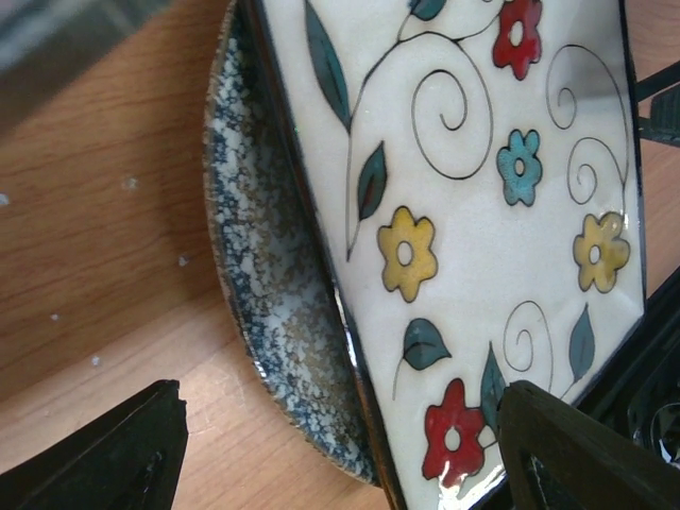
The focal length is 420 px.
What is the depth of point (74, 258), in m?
0.115
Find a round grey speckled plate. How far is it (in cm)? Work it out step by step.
Location: (270, 270)
Endpoints: (210, 83), (331, 460)
Size in pixels = √((331 - 210)² + (460 - 83)²) = 396 px
True size ≈ 12.1 cm
Distance = focal length · true size / size in pixels = 420 · 12.1 / 396 = 12.8 cm
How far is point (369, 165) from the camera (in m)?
0.138
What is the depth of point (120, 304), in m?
0.122
